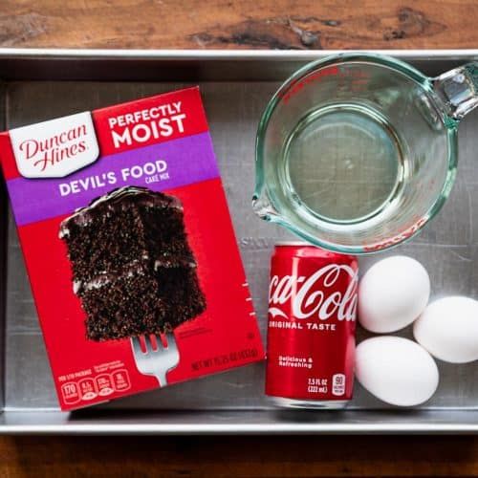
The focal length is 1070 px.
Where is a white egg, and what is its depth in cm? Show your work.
Location: (396, 370)
Edges: (356, 351), (436, 388)
Size in the image = sqrt((436 - 356)**2 + (388 - 351)**2) = 88 px
Actual size ~ 5.8 cm
Distance from the camera = focal length * actual size / size in the image = 1070 * 5.8 / 88 = 70.5 cm
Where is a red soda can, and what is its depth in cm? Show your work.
Location: (312, 326)
Edges: (310, 406), (312, 246)
Size in the image = sqrt((312 - 310)**2 + (406 - 246)**2) = 160 px
Actual size ~ 10.4 cm
Distance from the camera = focal length * actual size / size in the image = 1070 * 10.4 / 160 = 69.5 cm
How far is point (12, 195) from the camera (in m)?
0.701
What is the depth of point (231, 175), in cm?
72.8
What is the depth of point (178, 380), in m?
0.706
